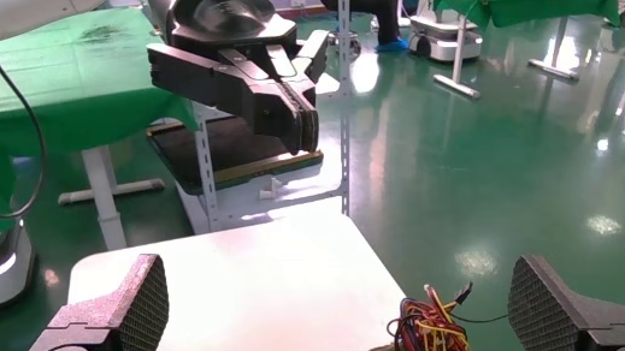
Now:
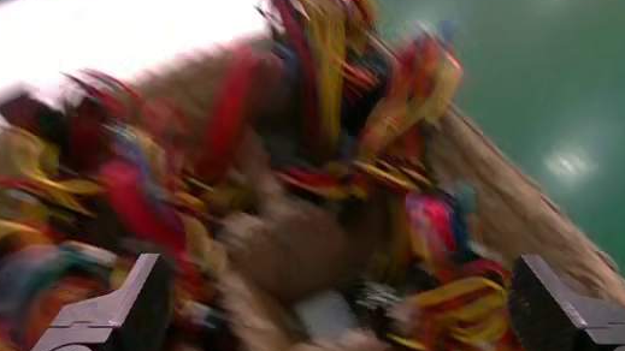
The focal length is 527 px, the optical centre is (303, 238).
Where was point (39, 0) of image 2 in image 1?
[182, 241]
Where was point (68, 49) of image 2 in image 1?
[201, 285]
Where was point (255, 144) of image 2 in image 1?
out of view
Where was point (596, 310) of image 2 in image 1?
on the gripper
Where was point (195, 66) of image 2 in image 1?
out of view
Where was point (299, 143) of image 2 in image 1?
out of view
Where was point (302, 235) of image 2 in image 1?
out of view
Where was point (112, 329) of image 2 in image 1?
on the gripper
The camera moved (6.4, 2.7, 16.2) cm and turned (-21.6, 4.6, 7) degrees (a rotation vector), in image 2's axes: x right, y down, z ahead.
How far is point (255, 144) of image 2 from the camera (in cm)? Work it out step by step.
In image 1: out of view, so can't triangulate
Depth by eye ≈ 29.0 cm
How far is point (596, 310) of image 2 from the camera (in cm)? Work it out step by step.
In image 1: it moves with the camera, so can't triangulate
Depth by eye ≈ 11.4 cm
